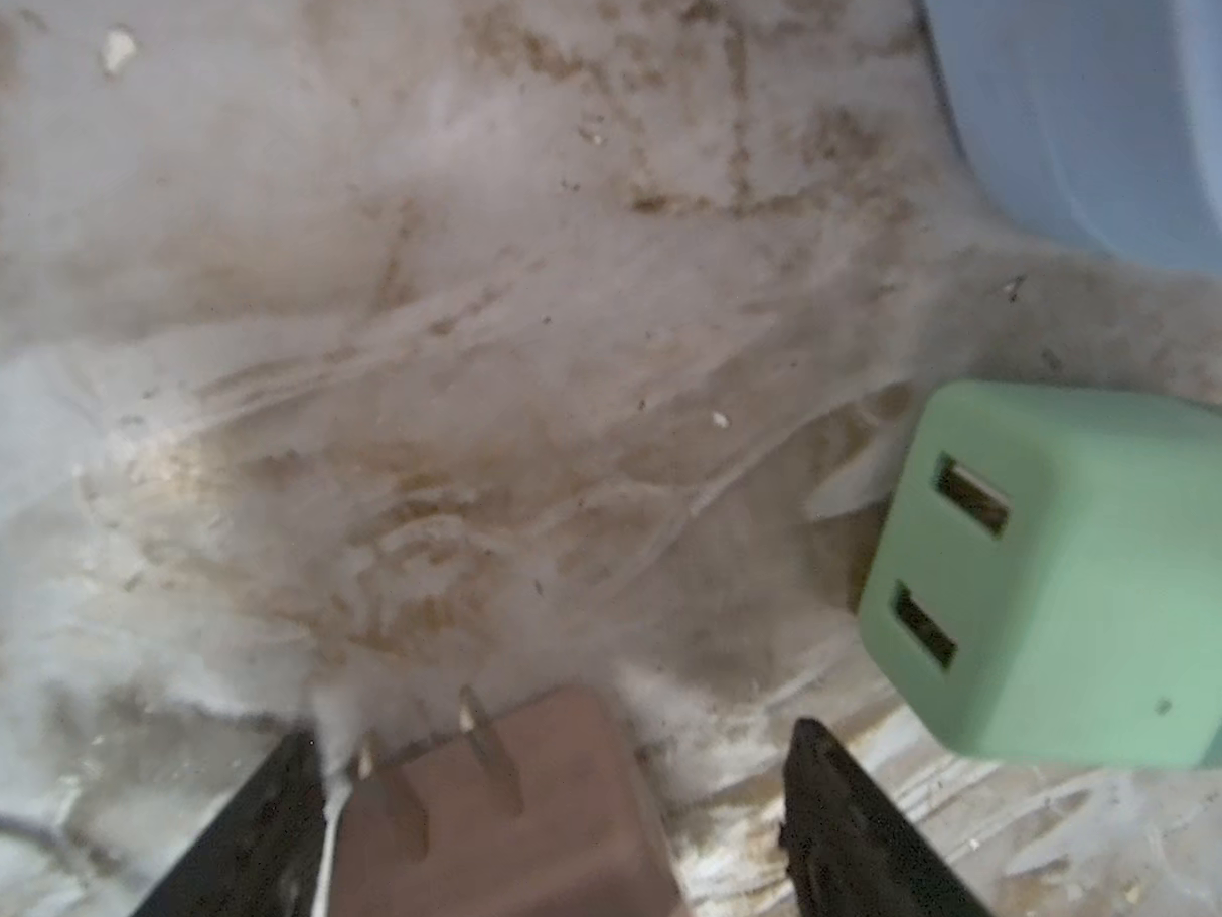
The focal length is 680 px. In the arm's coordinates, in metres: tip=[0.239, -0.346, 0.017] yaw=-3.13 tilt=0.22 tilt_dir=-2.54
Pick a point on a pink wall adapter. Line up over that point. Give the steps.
Pink wall adapter: at (509, 827)
Going straight down, the gripper lands at: (538, 736)
Offset right in the picture ≈ -0.007 m
Offset up in the picture ≈ 0.007 m (measured in the arm's xy plane; from this camera angle, the point appears below the landing spot)
Picture right, in the arm's axes = (cos(yaw), sin(yaw)) = (cos(-3.13), sin(-3.13)) = (-1.000, -0.012)
Picture up, in the arm's axes = (-sin(yaw), cos(yaw)) = (0.012, -1.000)
Move = offset right · picture right + offset up · picture up = -0.007 · (-1.000, -0.012) + 0.007 · (0.012, -1.000) = (0.007, -0.007) m
New position = tip + move = (0.239, -0.346) + (0.007, -0.007) = (0.246, -0.353) m
Length of the move = √(0.007² + (-0.007)²) = 0.010 m
Already lined up (within 0.02 m)? 0.010 < 0.02, so yes
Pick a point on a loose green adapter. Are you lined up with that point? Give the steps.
Loose green adapter: at (1106, 578)
Going straight down, the gripper lands at: (538, 736)
Offset right in the picture ≈ 0.056 m
Offset up in the picture ≈ 0.036 m
Picture right, in the arm's axes = (cos(yaw), sin(yaw)) = (cos(-3.13), sin(-3.13)) = (-1.000, -0.012)
Picture up, in the arm's axes = (-sin(yaw), cos(yaw)) = (0.012, -1.000)
Move = offset right · picture right + offset up · picture up = 0.056 · (-1.000, -0.012) + 0.036 · (0.012, -1.000) = (-0.056, -0.037) m
New position = tip + move = (0.239, -0.346) + (-0.056, -0.037) = (0.183, -0.383) m
Length of the move = √((-0.056)² + (-0.037)²) = 0.067 m
Lined up (within 0.02 m)? 0.067 ≥ 0.02, so no
